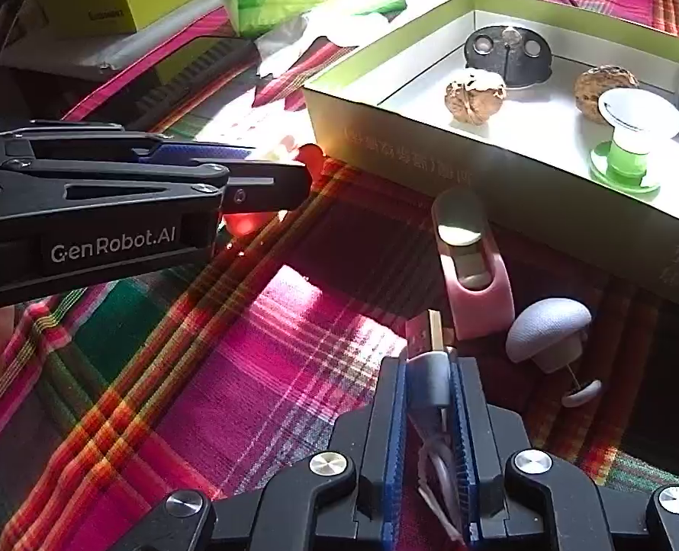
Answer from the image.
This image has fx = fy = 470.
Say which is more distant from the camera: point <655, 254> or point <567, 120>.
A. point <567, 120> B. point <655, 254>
A
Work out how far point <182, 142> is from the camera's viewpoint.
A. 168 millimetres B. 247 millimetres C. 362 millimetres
A
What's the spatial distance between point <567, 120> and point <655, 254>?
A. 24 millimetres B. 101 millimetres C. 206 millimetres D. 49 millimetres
B
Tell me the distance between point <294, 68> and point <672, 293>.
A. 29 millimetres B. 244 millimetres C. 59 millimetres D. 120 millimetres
B
